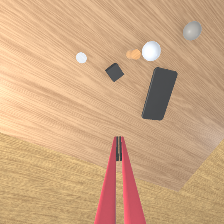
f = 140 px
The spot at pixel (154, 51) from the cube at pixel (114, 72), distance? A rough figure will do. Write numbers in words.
four inches
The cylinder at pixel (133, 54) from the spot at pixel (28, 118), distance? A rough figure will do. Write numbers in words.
eleven inches
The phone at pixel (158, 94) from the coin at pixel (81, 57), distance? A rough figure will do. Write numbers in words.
nine inches
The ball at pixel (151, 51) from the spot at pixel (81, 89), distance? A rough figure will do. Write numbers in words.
seven inches
